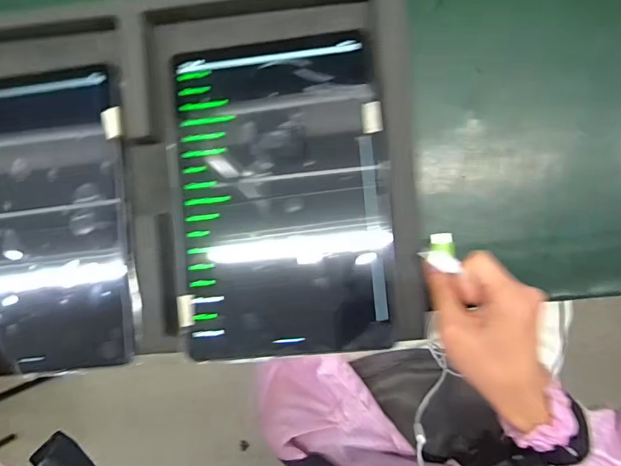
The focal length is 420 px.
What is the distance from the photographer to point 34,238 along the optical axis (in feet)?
1.154

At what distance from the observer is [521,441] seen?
0.306 m

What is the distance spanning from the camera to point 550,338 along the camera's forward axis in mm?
530

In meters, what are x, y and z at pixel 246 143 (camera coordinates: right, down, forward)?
(-0.052, -0.073, 0.343)

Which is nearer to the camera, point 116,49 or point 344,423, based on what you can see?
point 116,49

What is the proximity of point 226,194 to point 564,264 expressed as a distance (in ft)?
0.982

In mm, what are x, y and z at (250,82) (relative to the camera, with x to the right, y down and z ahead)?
(-50, -124, 347)

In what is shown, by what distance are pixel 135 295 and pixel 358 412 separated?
28.1cm

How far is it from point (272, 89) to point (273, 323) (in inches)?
7.50

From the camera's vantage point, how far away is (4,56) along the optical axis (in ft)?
1.195

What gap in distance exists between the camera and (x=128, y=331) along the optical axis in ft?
1.116

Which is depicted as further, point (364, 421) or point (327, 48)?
point (364, 421)

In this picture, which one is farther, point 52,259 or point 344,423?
point 344,423

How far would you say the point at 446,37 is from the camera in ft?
1.151

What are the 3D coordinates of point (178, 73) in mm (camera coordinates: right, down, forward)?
(-110, -133, 349)

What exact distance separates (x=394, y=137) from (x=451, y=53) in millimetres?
94

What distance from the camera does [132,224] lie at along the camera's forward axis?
347 mm

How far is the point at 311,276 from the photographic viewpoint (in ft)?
1.078

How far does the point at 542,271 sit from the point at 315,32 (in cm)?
28.6

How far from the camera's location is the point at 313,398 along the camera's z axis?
50.6 centimetres

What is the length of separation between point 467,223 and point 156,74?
28.8 centimetres
